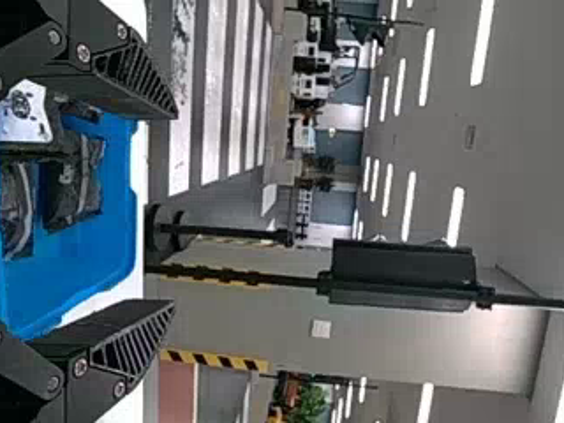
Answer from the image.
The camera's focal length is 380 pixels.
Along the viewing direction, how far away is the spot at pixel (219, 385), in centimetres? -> That's 485.3 cm.
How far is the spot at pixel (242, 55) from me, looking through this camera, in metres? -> The depth is 4.493 m.
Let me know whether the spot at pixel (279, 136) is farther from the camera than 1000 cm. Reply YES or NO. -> NO.
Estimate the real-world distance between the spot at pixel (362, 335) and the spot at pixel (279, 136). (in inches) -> They're about 217.7 in apart.
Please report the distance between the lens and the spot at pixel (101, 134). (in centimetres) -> Roughly 52.3 cm from the viewpoint.
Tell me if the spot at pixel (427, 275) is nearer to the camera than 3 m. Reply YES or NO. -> YES.
